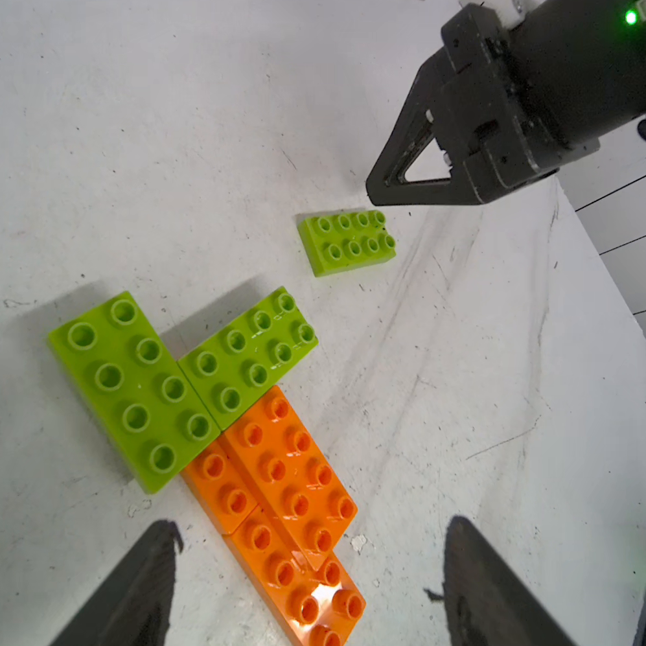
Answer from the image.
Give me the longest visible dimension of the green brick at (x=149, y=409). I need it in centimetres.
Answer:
6.2 centimetres.
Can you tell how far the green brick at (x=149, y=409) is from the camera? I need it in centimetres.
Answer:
15.5 centimetres.
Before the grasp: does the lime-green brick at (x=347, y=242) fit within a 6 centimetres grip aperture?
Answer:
Yep.
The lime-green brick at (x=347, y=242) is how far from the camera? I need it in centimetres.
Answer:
25.6 centimetres.
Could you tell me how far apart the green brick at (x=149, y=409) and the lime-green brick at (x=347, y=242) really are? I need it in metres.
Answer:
0.146 metres.
